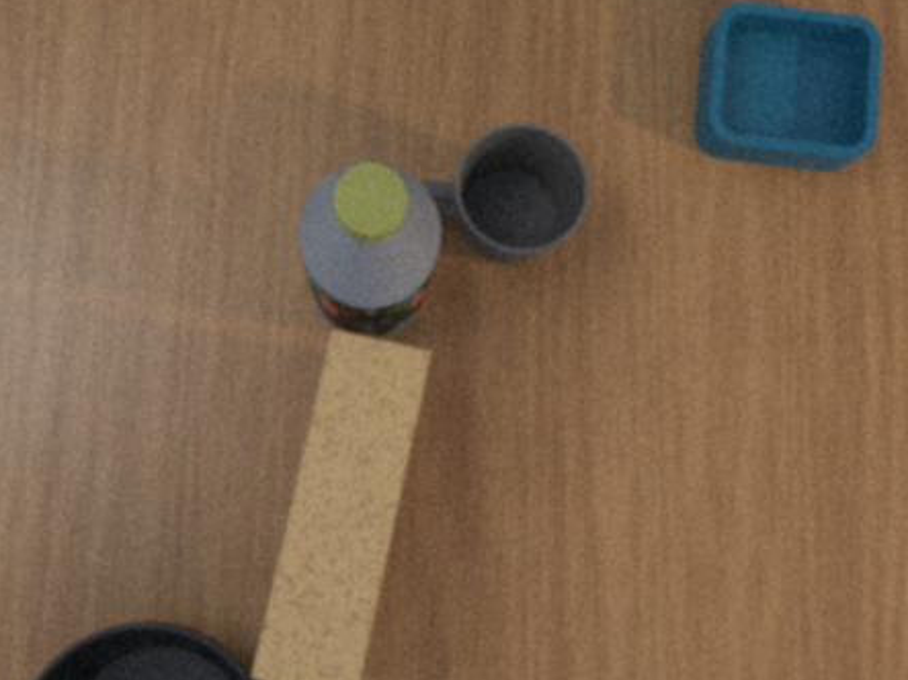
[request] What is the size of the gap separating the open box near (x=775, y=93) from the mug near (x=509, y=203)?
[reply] 8.8 centimeters.
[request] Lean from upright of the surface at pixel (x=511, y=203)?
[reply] 90 degrees.
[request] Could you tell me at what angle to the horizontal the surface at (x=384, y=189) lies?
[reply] 0 degrees.
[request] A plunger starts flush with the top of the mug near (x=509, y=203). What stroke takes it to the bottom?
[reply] 6.1 centimeters.
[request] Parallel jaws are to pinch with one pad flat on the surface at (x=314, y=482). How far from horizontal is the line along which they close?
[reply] 90 degrees.
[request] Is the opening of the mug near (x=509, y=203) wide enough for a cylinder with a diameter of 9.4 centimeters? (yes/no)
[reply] No.
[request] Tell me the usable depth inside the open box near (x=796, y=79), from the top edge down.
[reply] 2.3 centimeters.
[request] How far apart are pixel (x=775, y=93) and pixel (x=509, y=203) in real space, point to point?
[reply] 17.0 centimeters.
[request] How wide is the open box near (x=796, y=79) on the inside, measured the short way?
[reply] 7.1 centimeters.
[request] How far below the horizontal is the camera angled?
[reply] 81 degrees.
